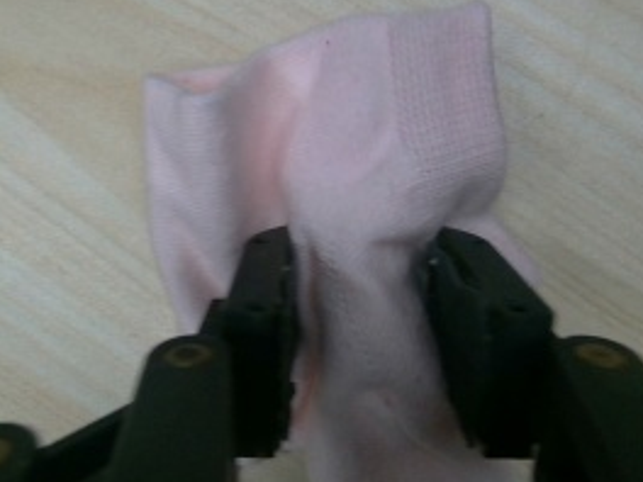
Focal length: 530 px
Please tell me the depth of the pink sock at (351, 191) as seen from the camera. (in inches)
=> 3.5 in
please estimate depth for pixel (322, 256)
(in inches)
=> 3.6 in
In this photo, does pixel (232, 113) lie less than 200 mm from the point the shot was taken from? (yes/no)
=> yes
